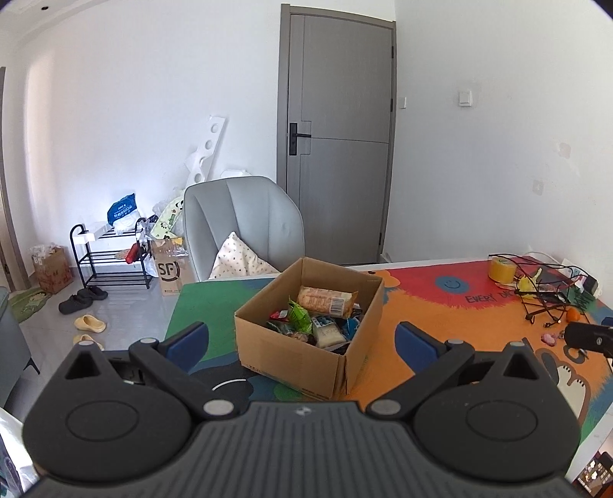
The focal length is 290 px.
Between the surface at (97, 231) and the surface at (503, 94), how far is it? Roughly is fine. Write numbers in words.
Answer: Two hundred forty-three centimetres
Which object has the greater depth, the surface at (436, 245) or the surface at (503, 94)?
Answer: The surface at (436, 245)
Which one is less deep in the scene, the surface at (469, 273) or the surface at (475, 188)?
Answer: The surface at (469, 273)
The surface at (97, 231): how much farther than the surface at (537, 298)? Roughly is fine. Write numbers in words.
Answer: One hundred six centimetres
The surface at (436, 245) to the surface at (537, 298), how far? Roughly is fine. Write numbers in words.
Answer: Ninety-nine centimetres
Let me know whether the surface at (395, 67) is farther from the camera than 400 centimetres. (Y/N)
Answer: N
